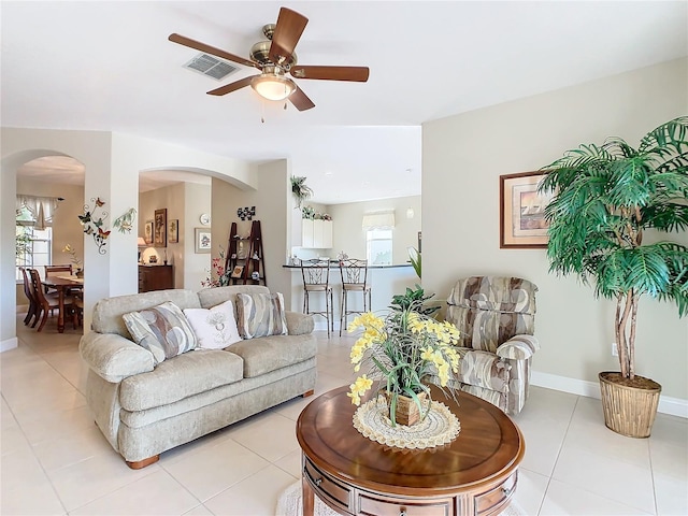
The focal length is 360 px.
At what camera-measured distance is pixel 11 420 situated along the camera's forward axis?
260 cm

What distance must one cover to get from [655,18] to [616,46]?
0.31m

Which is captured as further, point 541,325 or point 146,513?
point 541,325

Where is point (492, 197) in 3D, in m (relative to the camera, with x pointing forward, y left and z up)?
(3.59, -1.49, 0.61)

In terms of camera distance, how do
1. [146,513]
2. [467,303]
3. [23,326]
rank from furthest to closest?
[23,326] → [467,303] → [146,513]

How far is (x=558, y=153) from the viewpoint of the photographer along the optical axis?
324 centimetres

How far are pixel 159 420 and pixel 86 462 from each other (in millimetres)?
504

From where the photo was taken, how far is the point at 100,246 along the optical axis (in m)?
4.38

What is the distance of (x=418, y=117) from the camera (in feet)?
12.8

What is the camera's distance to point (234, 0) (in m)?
2.04

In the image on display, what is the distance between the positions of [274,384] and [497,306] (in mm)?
1948

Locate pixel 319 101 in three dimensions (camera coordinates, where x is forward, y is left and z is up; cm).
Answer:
(346, 23, 151)

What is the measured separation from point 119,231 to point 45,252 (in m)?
4.86

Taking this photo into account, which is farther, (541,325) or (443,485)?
(541,325)

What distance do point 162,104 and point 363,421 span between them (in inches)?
139

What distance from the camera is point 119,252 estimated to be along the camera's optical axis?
446 centimetres

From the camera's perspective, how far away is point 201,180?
7711 mm

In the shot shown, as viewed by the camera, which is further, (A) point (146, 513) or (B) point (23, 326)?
(B) point (23, 326)

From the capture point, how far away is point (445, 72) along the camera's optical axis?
290 cm

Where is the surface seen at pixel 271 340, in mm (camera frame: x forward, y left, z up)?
(2879, 583, -660)

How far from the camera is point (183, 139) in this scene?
470 centimetres

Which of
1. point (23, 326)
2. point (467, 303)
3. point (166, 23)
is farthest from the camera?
point (23, 326)

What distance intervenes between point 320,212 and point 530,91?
7669 mm
